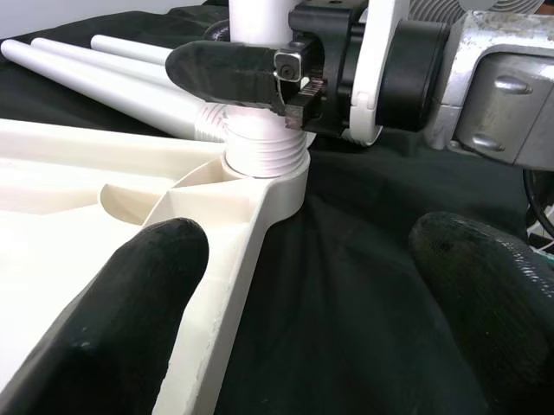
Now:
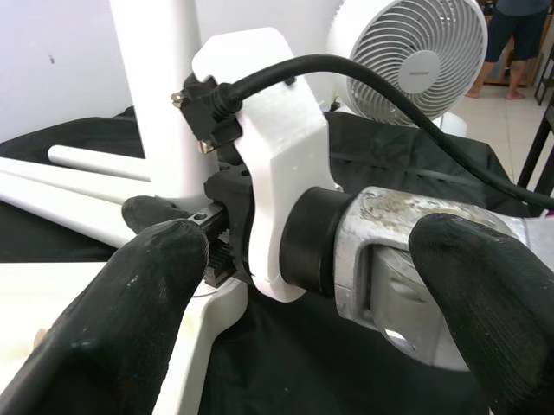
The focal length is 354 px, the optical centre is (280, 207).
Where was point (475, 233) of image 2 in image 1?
on the gripper
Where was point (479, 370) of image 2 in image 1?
on the gripper
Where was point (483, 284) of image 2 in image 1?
on the gripper
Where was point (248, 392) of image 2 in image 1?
[292, 300]
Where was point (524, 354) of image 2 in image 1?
on the gripper
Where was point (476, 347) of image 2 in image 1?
on the gripper
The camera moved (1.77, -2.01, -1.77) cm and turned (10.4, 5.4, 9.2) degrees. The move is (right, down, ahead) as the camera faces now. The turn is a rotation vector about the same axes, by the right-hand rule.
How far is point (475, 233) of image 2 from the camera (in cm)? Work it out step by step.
In image 1: it moves with the camera, so can't triangulate
Depth by eye: about 7.9 cm
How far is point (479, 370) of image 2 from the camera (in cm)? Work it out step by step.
In image 1: it moves with the camera, so can't triangulate
Depth by eye: about 7.2 cm
